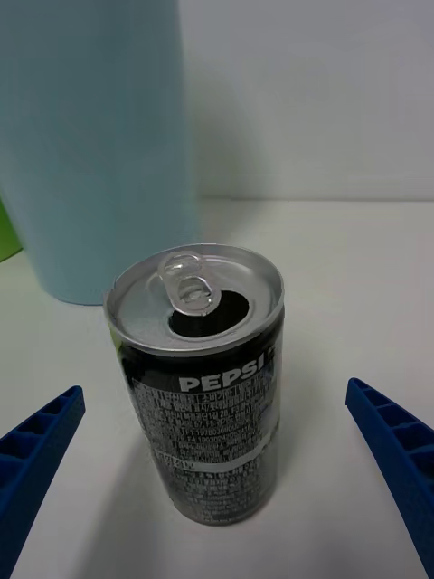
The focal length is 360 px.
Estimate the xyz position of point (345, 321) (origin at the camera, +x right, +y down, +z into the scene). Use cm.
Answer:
(8.9, 2.0, 23.8)

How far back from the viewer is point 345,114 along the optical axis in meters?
0.351

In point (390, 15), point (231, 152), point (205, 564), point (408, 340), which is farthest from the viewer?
point (231, 152)

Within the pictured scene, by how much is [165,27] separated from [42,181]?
0.385 feet

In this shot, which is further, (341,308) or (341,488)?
(341,308)

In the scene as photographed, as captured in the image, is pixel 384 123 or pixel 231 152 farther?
pixel 231 152

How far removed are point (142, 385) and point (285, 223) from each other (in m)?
0.296

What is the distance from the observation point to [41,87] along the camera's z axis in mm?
186

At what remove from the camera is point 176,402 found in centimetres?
9.7

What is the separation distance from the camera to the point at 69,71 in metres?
0.184

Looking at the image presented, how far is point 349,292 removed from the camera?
0.263 m

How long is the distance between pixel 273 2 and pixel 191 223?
0.709 feet

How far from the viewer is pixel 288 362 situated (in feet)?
0.700

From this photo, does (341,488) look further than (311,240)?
No

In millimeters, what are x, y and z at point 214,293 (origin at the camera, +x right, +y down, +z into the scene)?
(0, 0, 108)

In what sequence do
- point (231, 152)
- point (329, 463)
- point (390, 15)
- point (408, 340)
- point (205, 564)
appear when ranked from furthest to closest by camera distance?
point (231, 152) → point (390, 15) → point (408, 340) → point (329, 463) → point (205, 564)

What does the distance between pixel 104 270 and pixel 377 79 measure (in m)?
0.304

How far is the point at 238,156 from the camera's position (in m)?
0.398

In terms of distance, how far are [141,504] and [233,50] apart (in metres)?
0.380

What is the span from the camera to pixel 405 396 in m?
0.187

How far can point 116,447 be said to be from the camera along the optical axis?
0.583 feet

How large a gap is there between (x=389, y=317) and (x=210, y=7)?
1.042 feet

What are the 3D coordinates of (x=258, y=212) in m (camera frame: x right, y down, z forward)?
(0.049, -0.088, 0.392)
